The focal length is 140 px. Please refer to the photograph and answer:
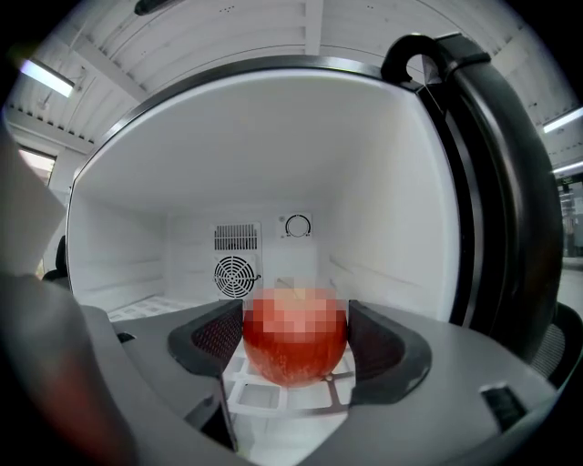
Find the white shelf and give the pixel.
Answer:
(272, 397)

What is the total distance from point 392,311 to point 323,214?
0.19 m

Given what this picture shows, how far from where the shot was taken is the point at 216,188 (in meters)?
0.17

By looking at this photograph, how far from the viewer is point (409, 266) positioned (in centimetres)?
6.1

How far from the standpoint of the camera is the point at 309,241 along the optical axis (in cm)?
24.2

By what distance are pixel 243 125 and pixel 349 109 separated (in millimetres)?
65

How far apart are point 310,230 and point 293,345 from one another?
0.19 meters

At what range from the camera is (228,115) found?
6.2 centimetres

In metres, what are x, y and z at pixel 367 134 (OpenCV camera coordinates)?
(0.053, -0.070, 0.078)

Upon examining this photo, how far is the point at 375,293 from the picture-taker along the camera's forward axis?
9.3 cm

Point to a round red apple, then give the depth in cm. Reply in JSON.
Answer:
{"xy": [293, 339], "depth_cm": 7.1}

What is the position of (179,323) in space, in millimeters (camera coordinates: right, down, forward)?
(-49, 40, 44)

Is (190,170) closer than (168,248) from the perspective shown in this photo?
Yes

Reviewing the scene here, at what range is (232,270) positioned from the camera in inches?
9.15

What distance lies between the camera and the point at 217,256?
0.24m

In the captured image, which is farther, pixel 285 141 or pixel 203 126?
pixel 285 141

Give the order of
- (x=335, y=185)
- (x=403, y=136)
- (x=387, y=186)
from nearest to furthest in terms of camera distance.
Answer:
(x=403, y=136), (x=387, y=186), (x=335, y=185)

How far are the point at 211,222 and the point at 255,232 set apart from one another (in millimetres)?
93

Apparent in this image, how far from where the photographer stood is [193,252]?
24.6 cm
